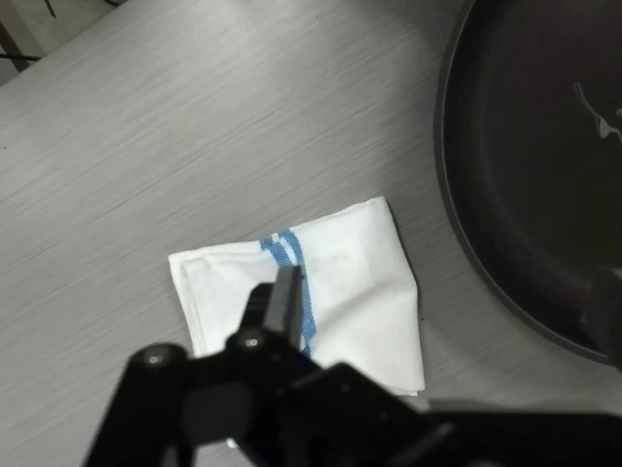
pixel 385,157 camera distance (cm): 36
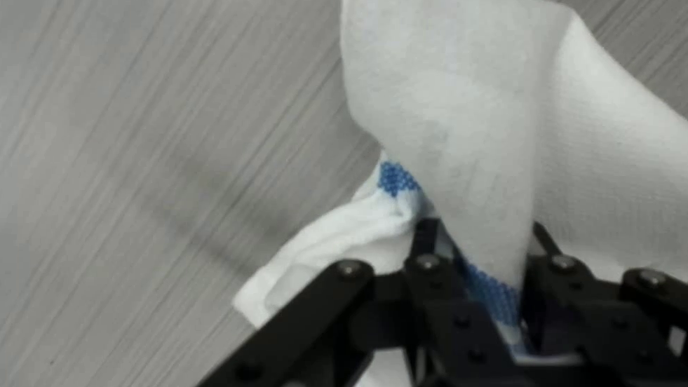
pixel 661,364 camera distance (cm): 9
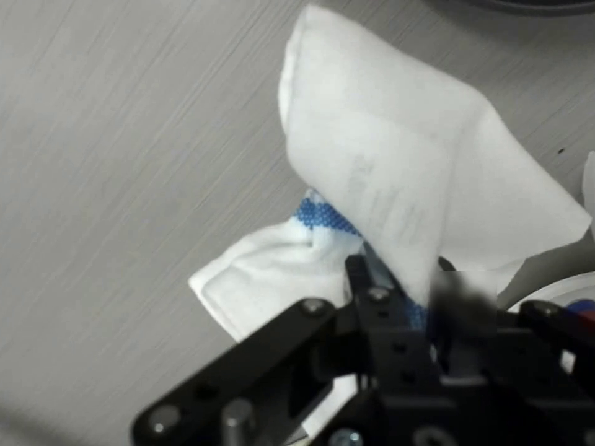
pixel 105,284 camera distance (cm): 45
